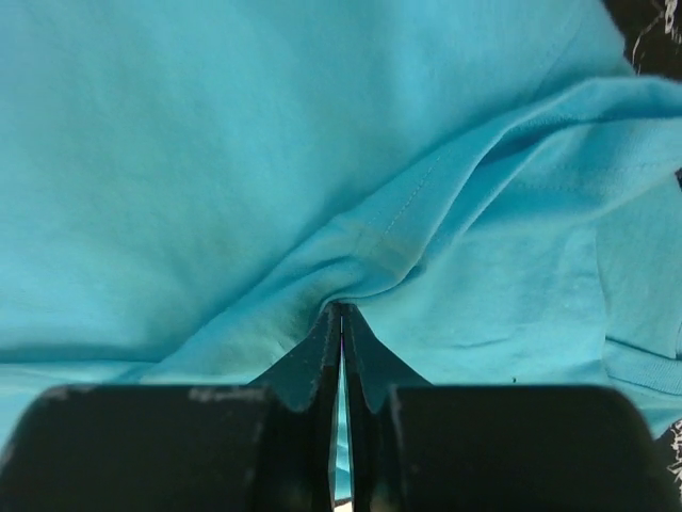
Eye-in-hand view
[request] In the actual world, pixel (78, 156) is how far from pixel (112, 302) in centimetres? Digits only.
[reply] 5.4
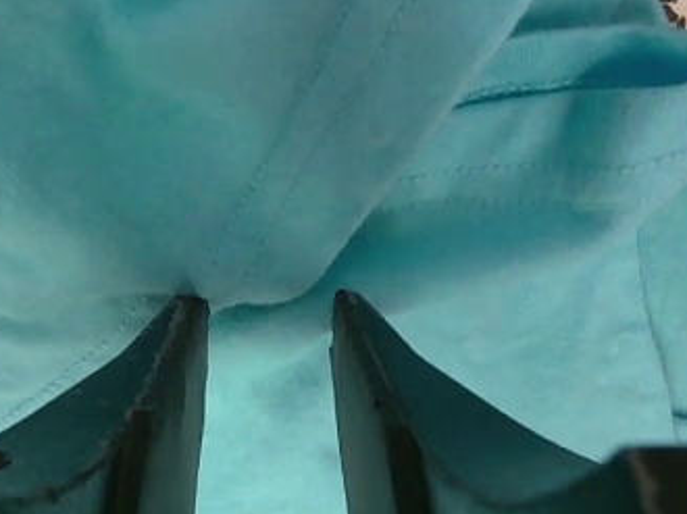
[request] In the actual world, pixel (427, 36) is how far from pixel (346, 184) in centimetres? Digits only.
[reply] 2.9
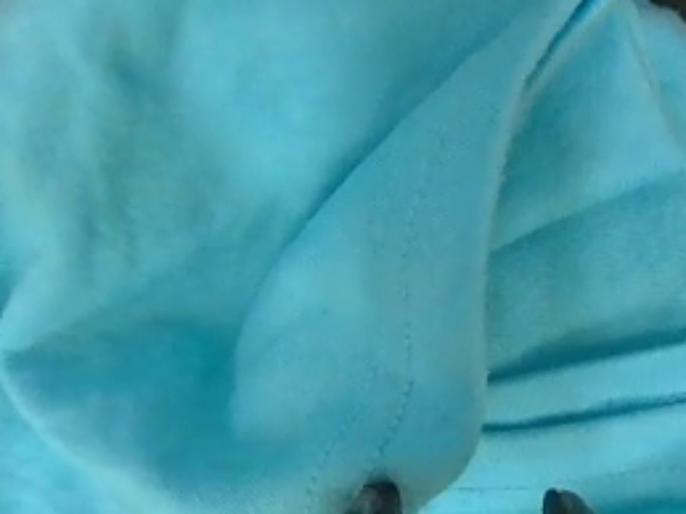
[request] In the actual world, pixel (332, 422) is how far from pixel (192, 316) in centimetres? Digits only.
[reply] 2.7
